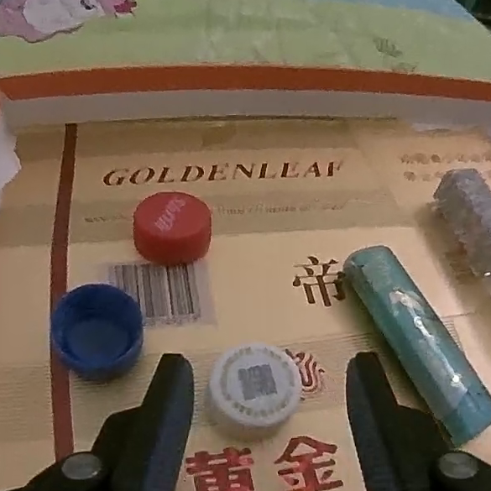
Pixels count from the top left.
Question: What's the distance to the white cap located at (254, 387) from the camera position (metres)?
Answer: 0.153 m

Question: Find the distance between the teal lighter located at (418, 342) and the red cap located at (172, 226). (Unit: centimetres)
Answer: 9.8 cm

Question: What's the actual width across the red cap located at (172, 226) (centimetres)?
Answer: 3.0 cm

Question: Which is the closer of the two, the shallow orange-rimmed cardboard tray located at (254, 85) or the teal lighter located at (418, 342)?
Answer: the teal lighter

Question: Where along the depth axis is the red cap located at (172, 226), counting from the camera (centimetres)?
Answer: 18.5 cm

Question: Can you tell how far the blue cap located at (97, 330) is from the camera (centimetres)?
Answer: 16.2 cm

